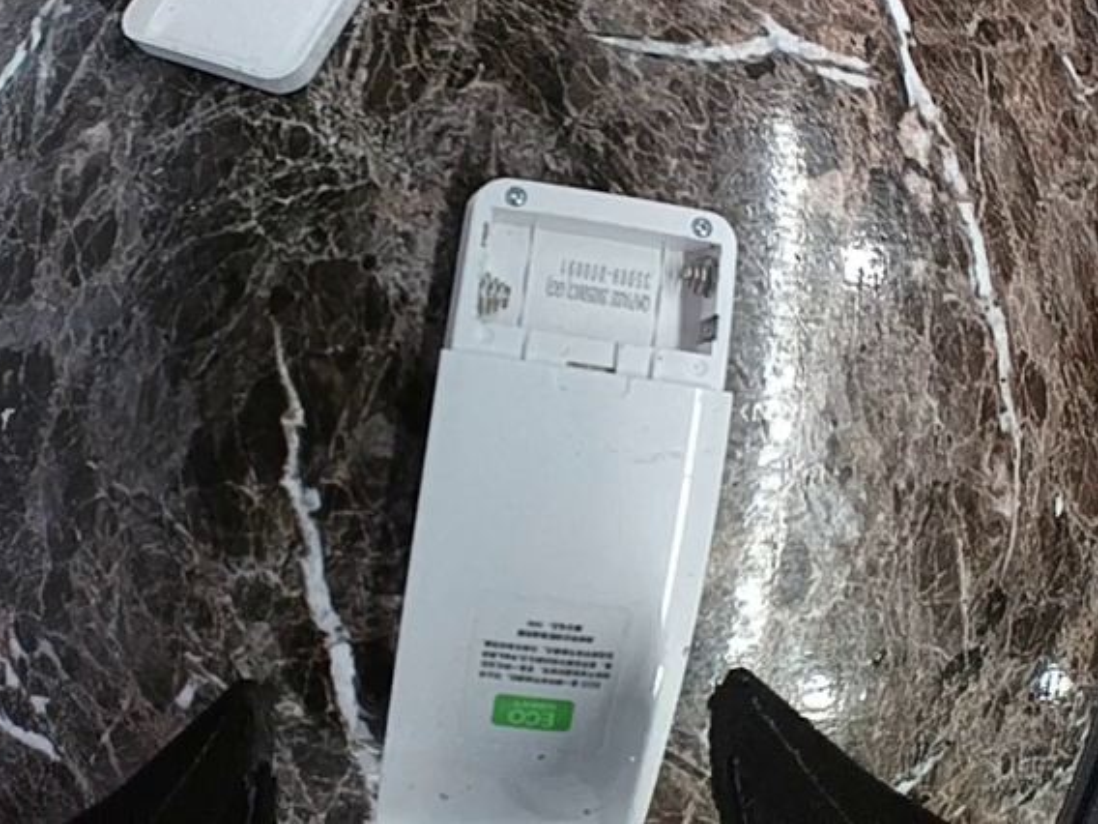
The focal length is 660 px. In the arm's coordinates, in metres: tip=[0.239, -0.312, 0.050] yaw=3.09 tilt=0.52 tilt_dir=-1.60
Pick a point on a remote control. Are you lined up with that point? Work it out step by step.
Remote control: pixel (563, 552)
Spot straight below the gripper: (495, 668)
Error right in the image ≈ 0.013 m
Error up in the image ≈ 0.023 m
Image right, in the arm's axes = (cos(yaw), sin(yaw)) = (cos(3.09), sin(3.09)) = (-0.999, 0.052)
Image up, in the arm's axes = (-sin(yaw), cos(yaw)) = (-0.052, -0.999)
Move = error right * image right + error up * image up = 0.013 * (-0.999, 0.052) + 0.023 * (-0.052, -0.999) = (-0.014, -0.022) m
New position = tip + move = (0.239, -0.312) + (-0.014, -0.022) = (0.225, -0.334) m
Length of the move = sqrt((-0.014)^2 + (-0.022)^2) = 0.026 m
Lined up (within 0.02 m)? 0.026 >= 0.02, so no
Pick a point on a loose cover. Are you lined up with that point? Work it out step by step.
Loose cover: pixel (244, 16)
Spot straight below the gripper: (495, 668)
Error right in the image ≈ -0.058 m
Error up in the image ≈ 0.144 m
Image right, in the arm's axes = (cos(yaw), sin(yaw)) = (cos(3.09), sin(3.09)) = (-0.999, 0.052)
Image up, in the arm's axes = (-sin(yaw), cos(yaw)) = (-0.052, -0.999)
Move = error right * image right + error up * image up = -0.058 * (-0.999, 0.052) + 0.144 * (-0.052, -0.999) = (0.050, -0.147) m
New position = tip + move = (0.239, -0.312) + (0.050, -0.147) = (0.289, -0.459) m
Length of the move = sqrt(0.050^2 + (-0.147)^2) = 0.155 m
Lined up (within 0.02 m)? 0.155 >= 0.02, so no
